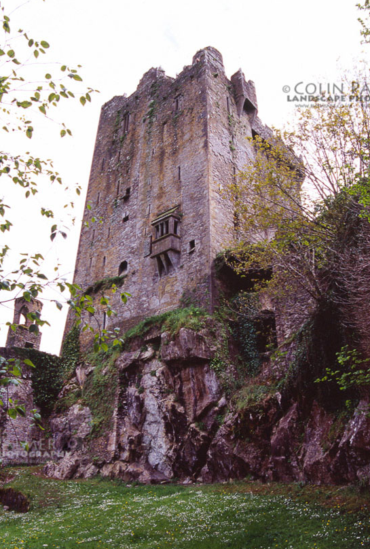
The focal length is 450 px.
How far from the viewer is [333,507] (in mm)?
9626

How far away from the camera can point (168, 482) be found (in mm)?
16393

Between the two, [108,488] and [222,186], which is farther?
[222,186]

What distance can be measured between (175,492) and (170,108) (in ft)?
70.6

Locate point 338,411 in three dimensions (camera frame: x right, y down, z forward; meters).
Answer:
(4.04, 3.59, 11.90)

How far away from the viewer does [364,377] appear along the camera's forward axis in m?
9.87

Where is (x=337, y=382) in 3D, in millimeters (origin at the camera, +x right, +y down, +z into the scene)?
(3731, 2623, 11037)

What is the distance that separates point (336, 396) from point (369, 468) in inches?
86.1

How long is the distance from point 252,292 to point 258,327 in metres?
1.72

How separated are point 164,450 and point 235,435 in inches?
146

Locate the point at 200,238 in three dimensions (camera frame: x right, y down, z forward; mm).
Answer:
(754, -1715, 21775)

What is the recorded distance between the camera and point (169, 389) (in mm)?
18110

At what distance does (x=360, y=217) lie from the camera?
435 inches

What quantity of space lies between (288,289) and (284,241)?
2214 mm

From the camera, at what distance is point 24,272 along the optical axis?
245 inches

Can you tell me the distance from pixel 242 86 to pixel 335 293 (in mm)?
19268

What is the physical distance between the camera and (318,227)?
13.2 meters

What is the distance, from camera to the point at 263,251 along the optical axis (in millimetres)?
15711

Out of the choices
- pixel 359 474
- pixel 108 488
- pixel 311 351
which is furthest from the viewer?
pixel 108 488

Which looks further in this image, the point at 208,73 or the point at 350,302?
the point at 208,73

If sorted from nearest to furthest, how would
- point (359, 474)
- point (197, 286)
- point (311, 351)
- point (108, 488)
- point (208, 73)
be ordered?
point (359, 474) < point (311, 351) < point (108, 488) < point (197, 286) < point (208, 73)

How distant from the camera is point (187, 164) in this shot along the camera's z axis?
24497 millimetres
